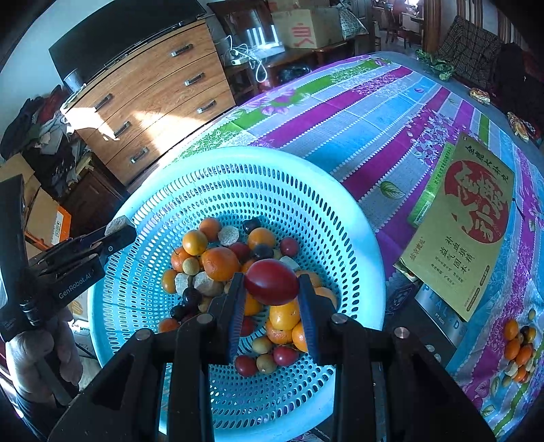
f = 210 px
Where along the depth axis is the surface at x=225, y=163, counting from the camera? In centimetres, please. 27 centimetres
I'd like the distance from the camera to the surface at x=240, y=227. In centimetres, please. 32 centimetres
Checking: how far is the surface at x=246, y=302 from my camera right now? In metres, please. 0.24 metres
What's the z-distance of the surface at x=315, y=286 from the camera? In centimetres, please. 23 centimetres
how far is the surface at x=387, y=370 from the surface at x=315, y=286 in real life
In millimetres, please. 173 millimetres
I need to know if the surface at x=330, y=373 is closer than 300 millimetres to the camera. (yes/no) Yes
